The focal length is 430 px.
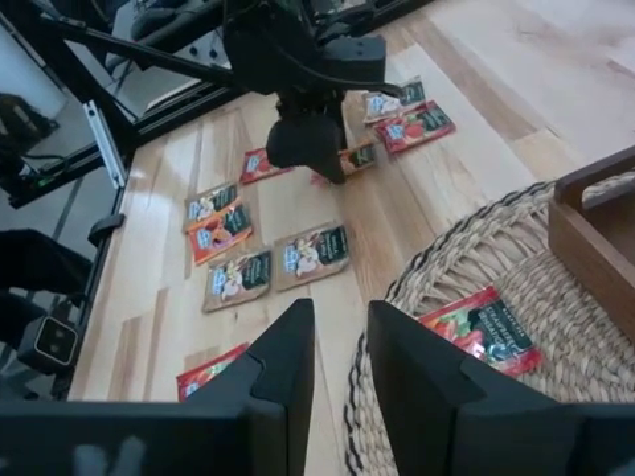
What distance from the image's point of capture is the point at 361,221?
1.395 ft

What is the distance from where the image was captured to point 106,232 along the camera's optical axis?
0.606 meters

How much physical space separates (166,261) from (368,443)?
32.9 cm

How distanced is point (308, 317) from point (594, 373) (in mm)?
246

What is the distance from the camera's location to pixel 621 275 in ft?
0.799

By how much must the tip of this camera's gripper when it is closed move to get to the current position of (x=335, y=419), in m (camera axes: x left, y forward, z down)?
(-0.006, 0.197, 0.111)

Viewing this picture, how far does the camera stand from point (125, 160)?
0.742 m

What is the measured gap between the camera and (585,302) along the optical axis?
0.953 ft

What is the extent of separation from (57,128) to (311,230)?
4.018m

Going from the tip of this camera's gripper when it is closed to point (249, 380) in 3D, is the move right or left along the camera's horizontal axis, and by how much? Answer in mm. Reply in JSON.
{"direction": "left", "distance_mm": 17}

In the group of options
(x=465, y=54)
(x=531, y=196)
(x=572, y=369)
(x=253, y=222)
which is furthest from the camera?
(x=465, y=54)

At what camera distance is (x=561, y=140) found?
39.4 centimetres

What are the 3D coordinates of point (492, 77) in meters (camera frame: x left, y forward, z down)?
(-0.197, 0.492, -0.181)

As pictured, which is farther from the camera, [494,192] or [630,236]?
[494,192]

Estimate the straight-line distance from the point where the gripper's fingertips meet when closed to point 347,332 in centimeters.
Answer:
24.7

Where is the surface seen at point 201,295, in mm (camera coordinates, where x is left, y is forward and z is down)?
(122, 446, 60)

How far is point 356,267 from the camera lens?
0.390 meters

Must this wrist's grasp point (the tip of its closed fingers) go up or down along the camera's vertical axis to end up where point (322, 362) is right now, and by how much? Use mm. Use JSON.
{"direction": "down", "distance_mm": 80}

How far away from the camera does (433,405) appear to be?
6.6 centimetres

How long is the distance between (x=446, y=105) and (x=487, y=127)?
67 mm

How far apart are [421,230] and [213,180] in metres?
0.313

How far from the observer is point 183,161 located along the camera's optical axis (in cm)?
65.3

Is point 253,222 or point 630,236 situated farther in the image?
point 253,222

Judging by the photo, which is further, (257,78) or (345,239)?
(345,239)

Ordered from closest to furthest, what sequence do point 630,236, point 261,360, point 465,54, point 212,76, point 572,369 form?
point 261,360 < point 572,369 < point 630,236 < point 465,54 < point 212,76

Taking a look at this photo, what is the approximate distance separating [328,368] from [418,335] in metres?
0.264

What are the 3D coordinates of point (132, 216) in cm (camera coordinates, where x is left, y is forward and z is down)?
(26.5, 60.6, -3.1)
